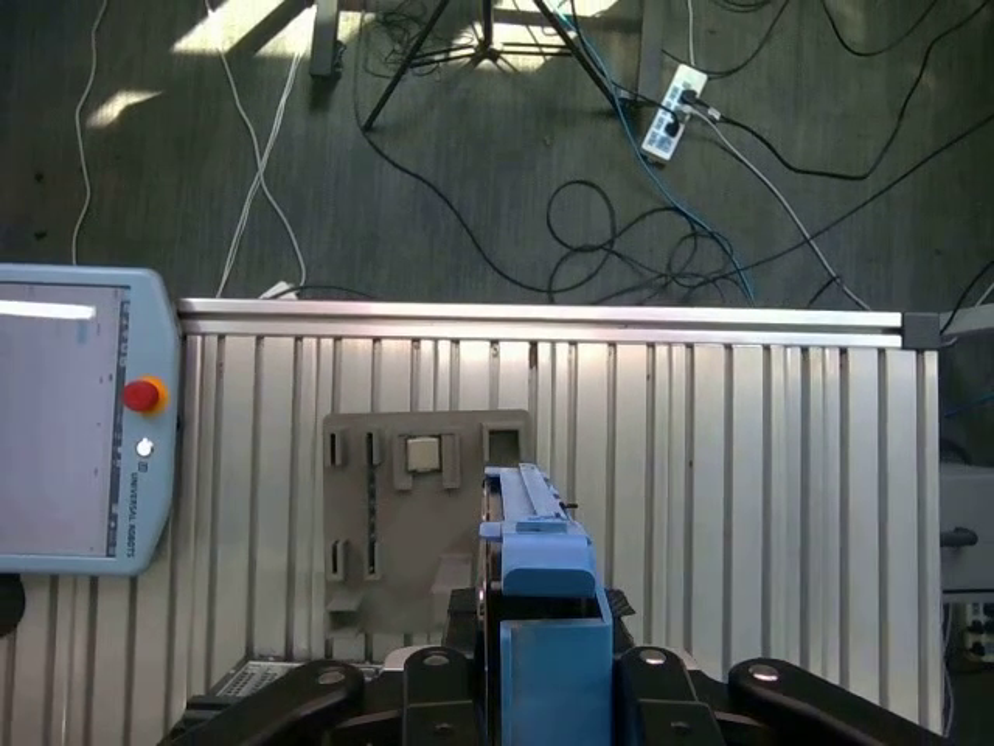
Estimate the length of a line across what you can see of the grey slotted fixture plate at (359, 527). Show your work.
True size ≈ 21.5 cm
Edges: (424, 411), (430, 630)
Size in pixels = √((430 - 424)² + (630 - 411)²) = 219 px
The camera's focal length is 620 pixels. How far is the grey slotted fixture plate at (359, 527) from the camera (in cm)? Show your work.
Depth = focal length · true size / size in pixels = 620 · 21.5 / 219 = 60.9 cm
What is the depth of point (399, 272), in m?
1.48
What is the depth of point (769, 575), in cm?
62.0
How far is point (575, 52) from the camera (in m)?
1.38
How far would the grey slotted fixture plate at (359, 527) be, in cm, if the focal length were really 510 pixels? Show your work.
Depth = focal length · true size / size in pixels = 510 · 21.5 / 219 = 50.1 cm
